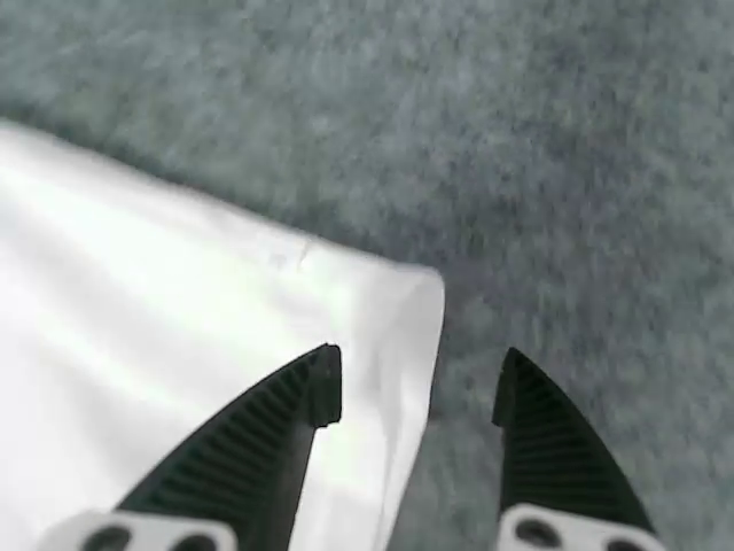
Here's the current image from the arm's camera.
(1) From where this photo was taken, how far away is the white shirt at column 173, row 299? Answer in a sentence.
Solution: As far as I can tell, the white shirt at column 173, row 299 is 164mm from the camera.
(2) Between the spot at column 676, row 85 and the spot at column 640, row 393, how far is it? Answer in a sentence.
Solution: Going straight from the spot at column 640, row 393 to the spot at column 676, row 85 covers 101mm.
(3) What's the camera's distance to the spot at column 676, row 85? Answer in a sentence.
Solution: Relative to the camera, the spot at column 676, row 85 sits at a depth of 166mm.
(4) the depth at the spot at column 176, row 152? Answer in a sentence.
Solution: The spot at column 176, row 152 has a depth from the camera of 160mm.
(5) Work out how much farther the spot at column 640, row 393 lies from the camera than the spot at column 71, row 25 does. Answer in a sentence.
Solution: The difference in camera distance, the spot at column 640, row 393 minus the spot at column 71, row 25, is 24mm.
